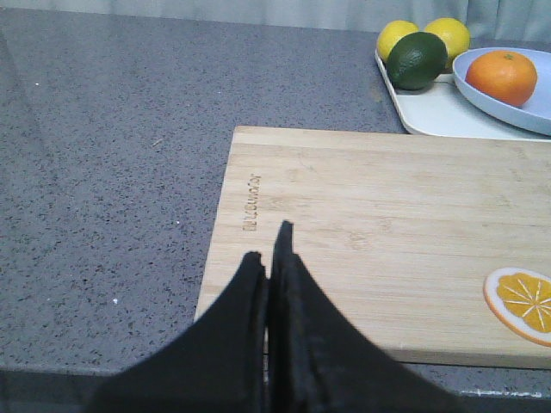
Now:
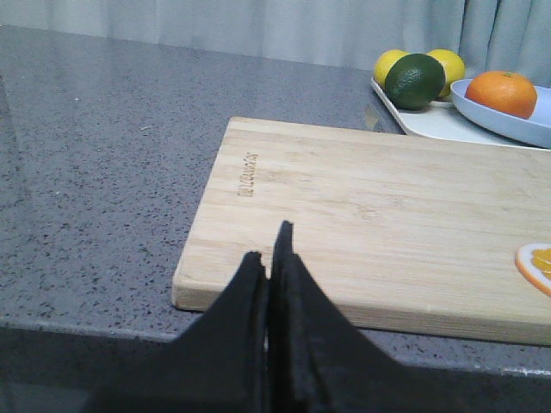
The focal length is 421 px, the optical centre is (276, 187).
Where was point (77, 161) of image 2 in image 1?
[100, 191]
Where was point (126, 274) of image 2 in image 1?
[154, 317]
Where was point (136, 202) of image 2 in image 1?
[156, 236]
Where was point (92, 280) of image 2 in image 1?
[128, 325]
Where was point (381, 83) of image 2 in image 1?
[384, 61]
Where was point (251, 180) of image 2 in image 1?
[255, 210]
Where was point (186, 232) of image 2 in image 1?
[201, 267]
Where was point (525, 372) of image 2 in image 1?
[479, 393]
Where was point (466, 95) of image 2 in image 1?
[466, 79]
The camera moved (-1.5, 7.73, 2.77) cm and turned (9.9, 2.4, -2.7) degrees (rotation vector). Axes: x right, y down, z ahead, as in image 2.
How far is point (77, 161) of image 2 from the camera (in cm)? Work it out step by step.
Same point in image 1: (100, 191)
Lens distortion: small
Without the rotation = (100, 191) rotated by (-9.9, -2.4, 2.7) degrees = (74, 256)
Parallax in y = 256 - 161 = 95 px
Pixels from centre = 256 - 187 = 69 px
Depth = (focal length * move down - pixels from centre * move ahead) / parallax = (421 * 7.73 - 69 * 2.77) / 95 = (3254.33 - 191.13) / 95 = 3063.2 / 95 = 32.2 cm
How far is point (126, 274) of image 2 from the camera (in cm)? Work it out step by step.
Same point in image 1: (154, 317)
Lens distortion: small
Without the rotation = (154, 317) rotated by (-9.9, -2.4, 2.7) degrees = (117, 398)
Parallax in y = 398 - 274 = 124 px
Pixels from centre = 398 - 187 = 211 px
Depth = (focal length * move down - pixels from centre * move ahead) / parallax = (421 * 7.73 - 211 * 2.77) / 124 = (3254.33 - 584.47) / 124 = 2669.86 / 124 = 21.5 cm
